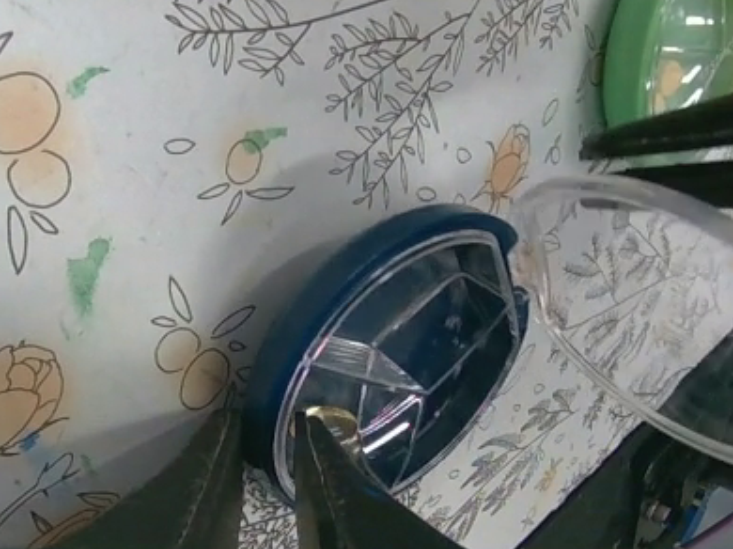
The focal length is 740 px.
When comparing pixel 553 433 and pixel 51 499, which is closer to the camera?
pixel 51 499

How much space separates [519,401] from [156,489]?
0.170 metres

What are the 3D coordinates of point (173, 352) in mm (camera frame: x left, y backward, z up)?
(35, -132, -14)

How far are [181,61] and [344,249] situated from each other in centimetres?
4.8

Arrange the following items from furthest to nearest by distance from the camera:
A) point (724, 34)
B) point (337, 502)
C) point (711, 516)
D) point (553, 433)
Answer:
point (711, 516) > point (553, 433) > point (724, 34) > point (337, 502)

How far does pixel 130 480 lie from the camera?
0.432 ft

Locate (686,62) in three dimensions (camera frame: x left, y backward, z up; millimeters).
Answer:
(-96, -241, 63)

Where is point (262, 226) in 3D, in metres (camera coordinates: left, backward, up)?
(0.020, -0.142, 0.009)

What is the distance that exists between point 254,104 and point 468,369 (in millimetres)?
82

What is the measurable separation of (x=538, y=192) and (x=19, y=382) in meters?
0.145

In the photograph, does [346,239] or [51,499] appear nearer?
[51,499]

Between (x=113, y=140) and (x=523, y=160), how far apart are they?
0.124 metres

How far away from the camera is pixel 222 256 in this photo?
136 millimetres

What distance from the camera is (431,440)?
17.8 centimetres

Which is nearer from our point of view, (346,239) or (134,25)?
(134,25)

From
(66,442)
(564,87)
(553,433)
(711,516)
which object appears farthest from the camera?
(711,516)

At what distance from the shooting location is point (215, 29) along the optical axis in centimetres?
12.3

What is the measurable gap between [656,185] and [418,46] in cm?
5.9

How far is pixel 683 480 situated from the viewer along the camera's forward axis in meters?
0.403

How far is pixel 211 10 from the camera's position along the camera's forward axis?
0.399ft

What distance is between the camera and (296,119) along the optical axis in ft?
0.465

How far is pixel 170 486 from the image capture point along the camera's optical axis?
97mm

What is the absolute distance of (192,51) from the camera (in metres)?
0.121
